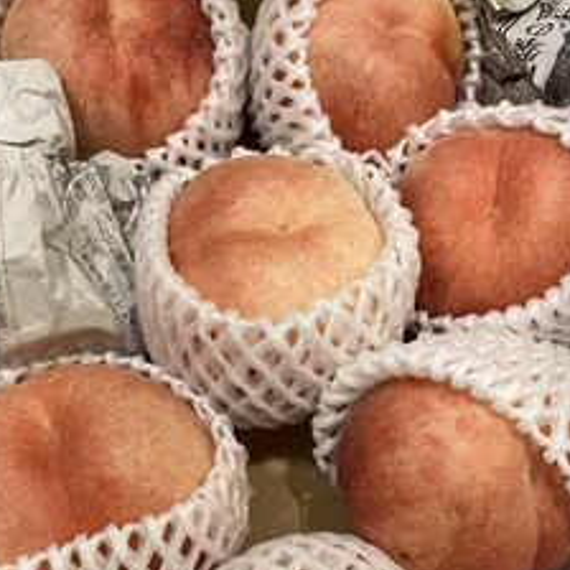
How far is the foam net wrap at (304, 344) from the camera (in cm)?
30.6
